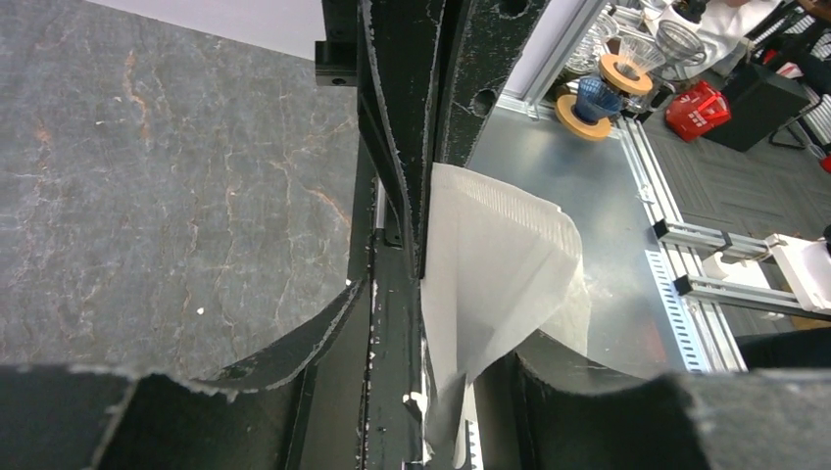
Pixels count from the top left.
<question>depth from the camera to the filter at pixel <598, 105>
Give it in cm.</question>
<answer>It's 82.2 centimeters away.</answer>
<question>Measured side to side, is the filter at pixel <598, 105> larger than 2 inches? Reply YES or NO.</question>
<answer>YES</answer>
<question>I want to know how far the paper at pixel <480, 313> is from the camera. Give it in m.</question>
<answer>Around 0.107 meters.</answer>
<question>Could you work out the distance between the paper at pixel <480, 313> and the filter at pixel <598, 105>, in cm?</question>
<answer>About 83.4 centimeters.</answer>
